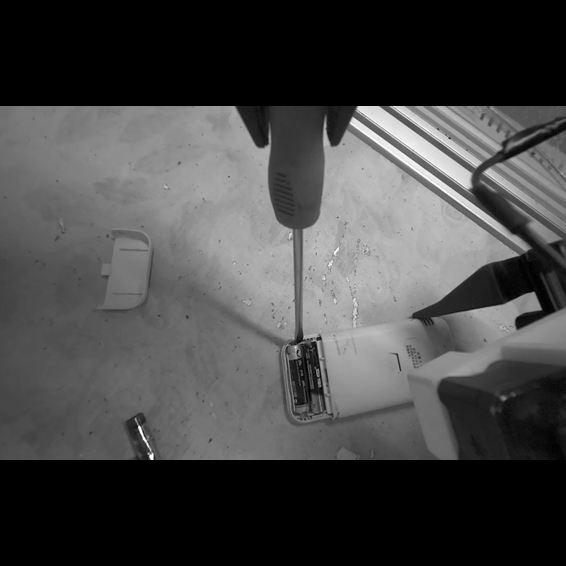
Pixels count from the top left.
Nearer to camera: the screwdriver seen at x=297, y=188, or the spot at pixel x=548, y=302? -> the screwdriver seen at x=297, y=188
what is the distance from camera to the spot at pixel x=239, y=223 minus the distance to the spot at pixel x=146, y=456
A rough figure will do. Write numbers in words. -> forty-two millimetres
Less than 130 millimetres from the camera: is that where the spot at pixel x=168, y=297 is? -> nope
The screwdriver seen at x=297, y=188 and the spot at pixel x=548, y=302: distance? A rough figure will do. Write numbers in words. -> one hundred thirty-five millimetres
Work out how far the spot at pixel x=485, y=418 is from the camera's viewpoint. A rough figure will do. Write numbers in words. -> sixty-four millimetres
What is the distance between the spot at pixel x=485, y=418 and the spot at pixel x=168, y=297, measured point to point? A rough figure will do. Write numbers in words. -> one hundred ninety-two millimetres
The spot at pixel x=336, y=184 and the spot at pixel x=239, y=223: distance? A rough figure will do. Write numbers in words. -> ninety-five millimetres
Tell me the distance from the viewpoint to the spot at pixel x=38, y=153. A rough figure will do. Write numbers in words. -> two hundred eight millimetres
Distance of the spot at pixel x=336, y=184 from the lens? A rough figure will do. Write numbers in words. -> two hundred nineteen millimetres
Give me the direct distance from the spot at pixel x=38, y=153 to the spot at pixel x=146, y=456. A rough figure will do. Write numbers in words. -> two hundred thirty-three millimetres
